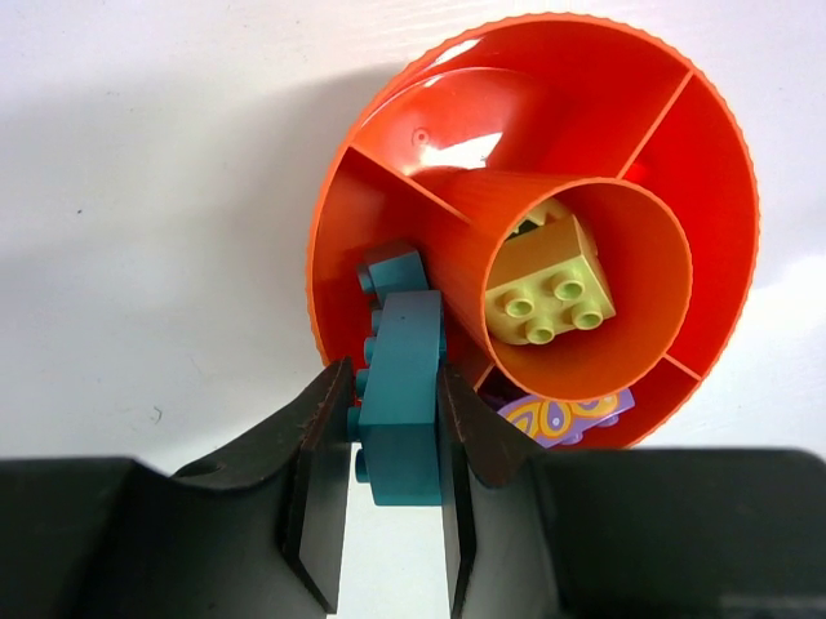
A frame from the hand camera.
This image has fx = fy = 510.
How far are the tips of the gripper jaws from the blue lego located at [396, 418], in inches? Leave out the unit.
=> 1.2
